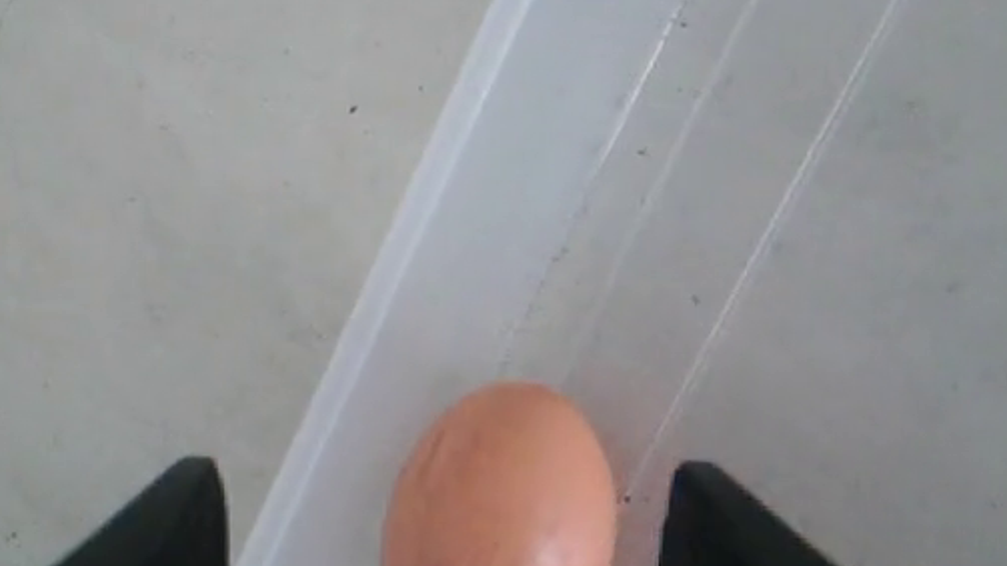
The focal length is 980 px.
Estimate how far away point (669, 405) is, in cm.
19.7
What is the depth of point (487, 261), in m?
0.218
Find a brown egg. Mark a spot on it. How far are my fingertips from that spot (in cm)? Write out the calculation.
Where the fingertips would meet: at (451, 528), depth ≈ 12.0 cm
Brown egg: at (501, 523), depth ≈ 17.0 cm
Ahead = object depth - fingertip depth = 17.0 - 12.0 = 5.0 cm
Right of the fingertips ≈ 0.8 cm
Down from the fingertips ≈ 1.2 cm
Distance = √(ahead² + right² + down²) = √(5.0² + 0.8² + 1.2²) = 5.2 cm
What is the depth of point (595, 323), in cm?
20.6
